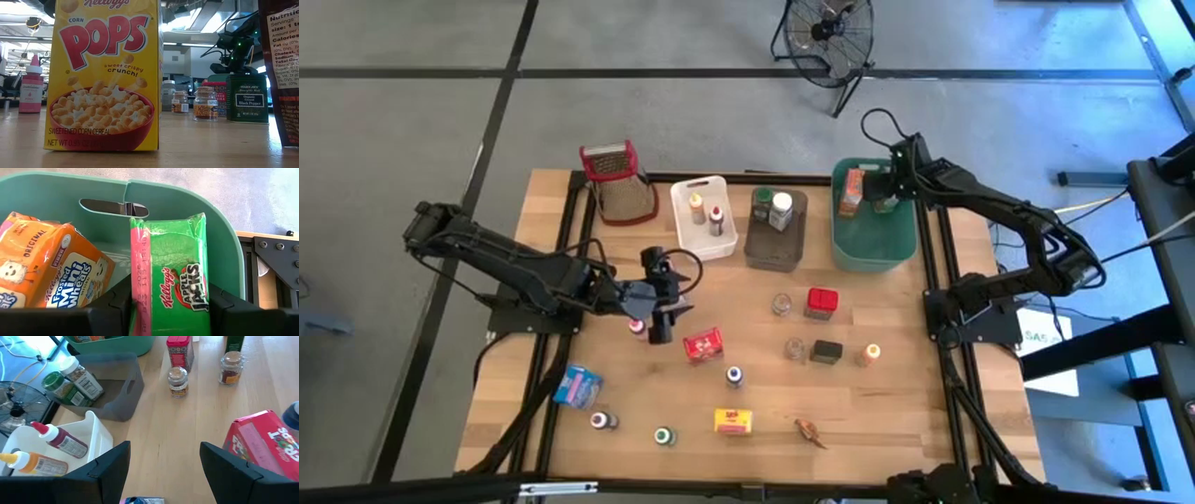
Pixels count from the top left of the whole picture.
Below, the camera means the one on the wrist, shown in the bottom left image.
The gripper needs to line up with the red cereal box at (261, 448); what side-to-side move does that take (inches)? right: 3.4
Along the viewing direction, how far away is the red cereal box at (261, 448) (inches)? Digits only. 5.1
